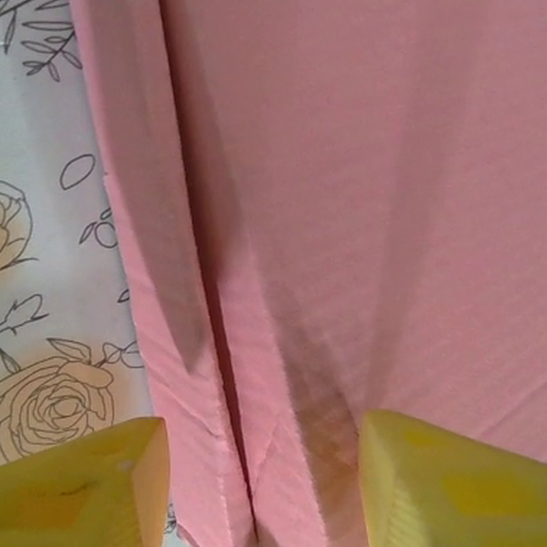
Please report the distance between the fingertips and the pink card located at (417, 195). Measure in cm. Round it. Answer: Estimated at 5 centimeters.
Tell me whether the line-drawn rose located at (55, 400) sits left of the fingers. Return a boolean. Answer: True
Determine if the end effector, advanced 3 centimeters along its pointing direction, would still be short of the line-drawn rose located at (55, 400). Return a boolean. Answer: False
